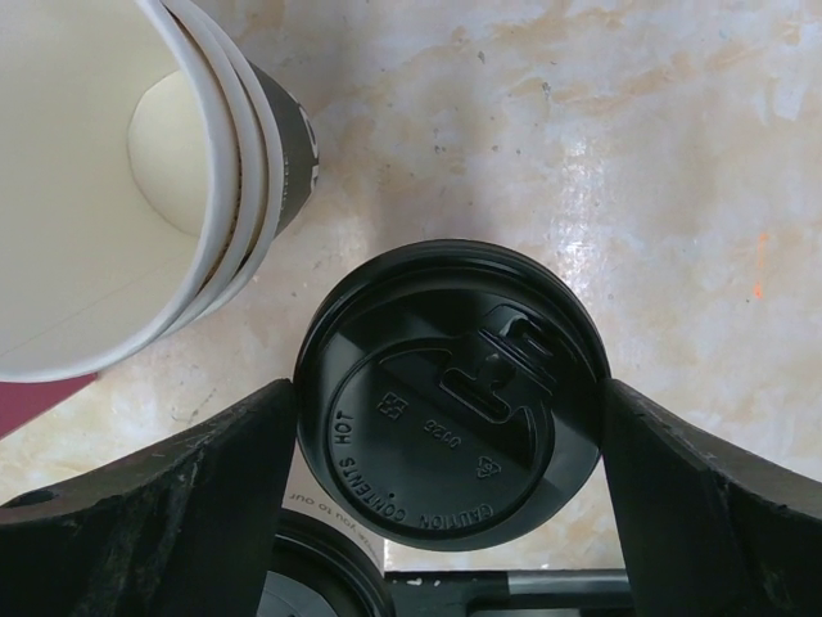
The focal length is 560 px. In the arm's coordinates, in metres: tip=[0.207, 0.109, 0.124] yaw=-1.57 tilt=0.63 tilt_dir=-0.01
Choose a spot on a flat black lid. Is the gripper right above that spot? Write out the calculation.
Flat black lid: pixel (451, 391)
Where the gripper would land: (448, 388)
Offset right in the picture: about 0.001 m
Offset up in the picture: about 0.004 m
Picture right, in the arm's axes = (cos(yaw), sin(yaw)) = (cos(-1.57), sin(-1.57)) = (0.001, -1.000)
Picture up, in the arm's axes = (-sin(yaw), cos(yaw)) = (1.000, 0.001)
Move = offset right * picture right + offset up * picture up = 0.001 * (0.001, -1.000) + 0.004 * (1.000, 0.001) = (0.004, -0.001) m
Goal = tip + move = (0.207, 0.109) + (0.004, -0.001) = (0.211, 0.108) m
Length of the move = sqrt(0.004^2 + (-0.001)^2) = 0.004 m
Lined up (within 0.02 m)? 0.004 < 0.02, so yes
